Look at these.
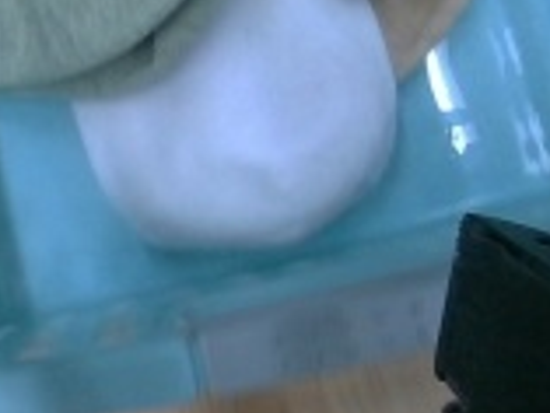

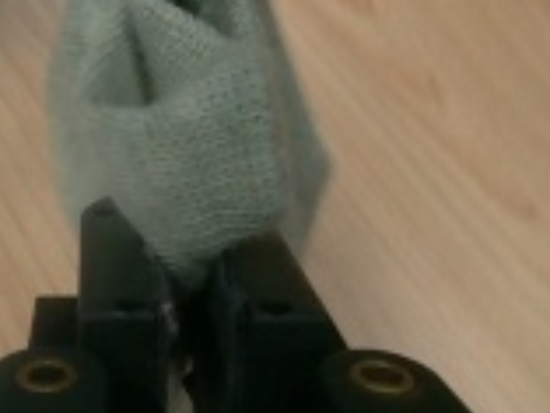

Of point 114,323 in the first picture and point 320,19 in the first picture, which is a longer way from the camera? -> point 320,19 in the first picture
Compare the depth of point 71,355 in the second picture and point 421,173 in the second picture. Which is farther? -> point 421,173 in the second picture
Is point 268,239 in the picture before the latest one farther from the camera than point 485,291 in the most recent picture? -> no
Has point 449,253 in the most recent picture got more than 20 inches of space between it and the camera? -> no
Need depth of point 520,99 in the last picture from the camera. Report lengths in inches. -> around 11.0 inches
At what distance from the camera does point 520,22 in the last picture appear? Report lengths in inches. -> around 11.3 inches
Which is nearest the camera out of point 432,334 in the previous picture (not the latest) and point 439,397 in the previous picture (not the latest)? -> point 432,334 in the previous picture (not the latest)
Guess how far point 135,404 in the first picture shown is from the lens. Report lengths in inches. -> around 4.9 inches
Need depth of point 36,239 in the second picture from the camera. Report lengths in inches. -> around 8.6 inches
